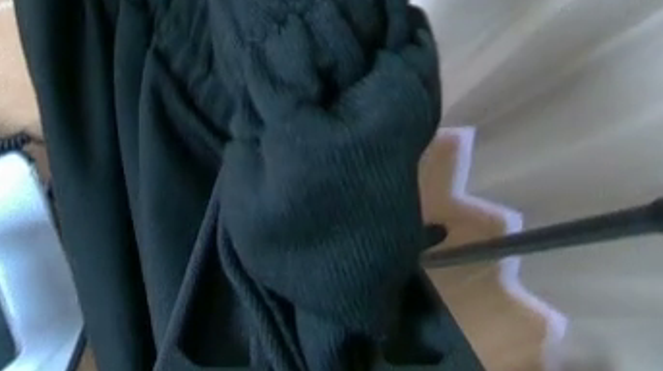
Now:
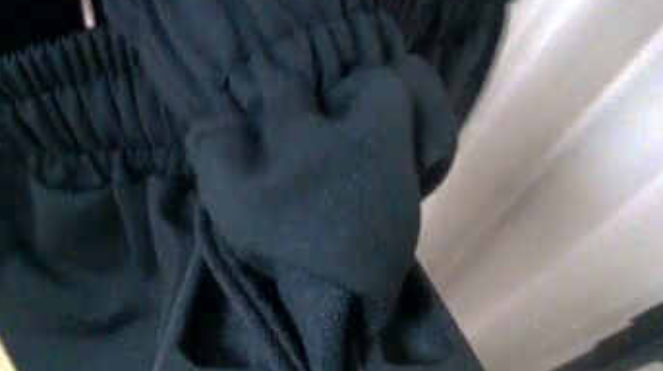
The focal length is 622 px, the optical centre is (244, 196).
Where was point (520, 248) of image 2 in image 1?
[607, 96]
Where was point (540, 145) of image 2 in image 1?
out of view
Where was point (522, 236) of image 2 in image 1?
[614, 84]
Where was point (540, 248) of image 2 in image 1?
[628, 100]
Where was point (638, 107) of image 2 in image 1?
out of view
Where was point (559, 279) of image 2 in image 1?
[635, 136]
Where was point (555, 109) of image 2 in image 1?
out of view
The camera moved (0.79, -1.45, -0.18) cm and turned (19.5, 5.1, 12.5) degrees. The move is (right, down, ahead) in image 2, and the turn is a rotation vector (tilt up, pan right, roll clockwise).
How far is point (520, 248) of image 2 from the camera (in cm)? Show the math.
Same point in image 1: (607, 96)
Lens distortion: small
Without the rotation = (607, 96) rotated by (-19.5, -5.1, -12.5) degrees = (526, 241)
Disparity in y = 241 - 248 = -7 px, too small to triangulate
Depth ≈ 93.8 cm
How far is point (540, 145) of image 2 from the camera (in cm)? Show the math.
Same point in image 1: out of view, so can't triangulate
Depth ≈ 79.0 cm
